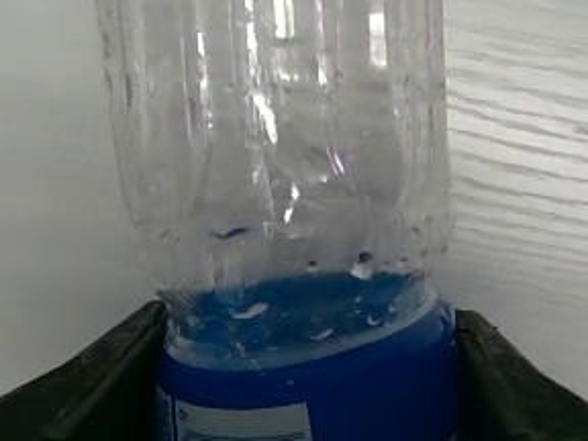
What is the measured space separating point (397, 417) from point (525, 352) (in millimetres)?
71

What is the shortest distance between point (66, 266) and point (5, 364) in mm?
27

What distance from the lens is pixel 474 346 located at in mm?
118

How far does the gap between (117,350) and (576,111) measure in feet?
0.357

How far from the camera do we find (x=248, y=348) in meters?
0.112

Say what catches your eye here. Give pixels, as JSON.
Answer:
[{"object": "clear plastic bottle", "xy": [268, 107]}]

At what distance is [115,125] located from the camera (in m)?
0.174

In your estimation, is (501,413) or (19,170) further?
(19,170)

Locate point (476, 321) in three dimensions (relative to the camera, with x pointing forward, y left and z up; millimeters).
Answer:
(132, -31, -17)

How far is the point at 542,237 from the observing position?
0.561 ft

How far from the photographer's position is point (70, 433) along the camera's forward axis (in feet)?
0.288

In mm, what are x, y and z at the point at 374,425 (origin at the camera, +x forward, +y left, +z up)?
(110, -11, -28)

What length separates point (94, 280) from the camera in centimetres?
18.0

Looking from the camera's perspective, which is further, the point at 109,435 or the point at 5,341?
the point at 5,341

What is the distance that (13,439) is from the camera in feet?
0.283

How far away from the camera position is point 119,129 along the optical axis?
17.3cm

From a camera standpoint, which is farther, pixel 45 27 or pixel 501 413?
pixel 45 27
